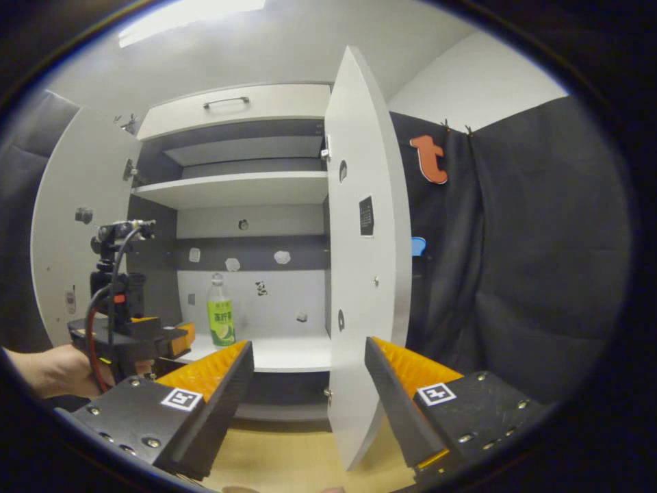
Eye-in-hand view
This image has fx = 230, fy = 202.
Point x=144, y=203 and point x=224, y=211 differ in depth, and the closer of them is point x=144, y=203.
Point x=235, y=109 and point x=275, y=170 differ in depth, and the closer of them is point x=235, y=109.
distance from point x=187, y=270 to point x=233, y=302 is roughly 201 mm
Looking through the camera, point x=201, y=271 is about 627 mm away.
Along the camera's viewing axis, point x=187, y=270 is 614 mm out.
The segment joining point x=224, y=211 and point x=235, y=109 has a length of 370 mm.
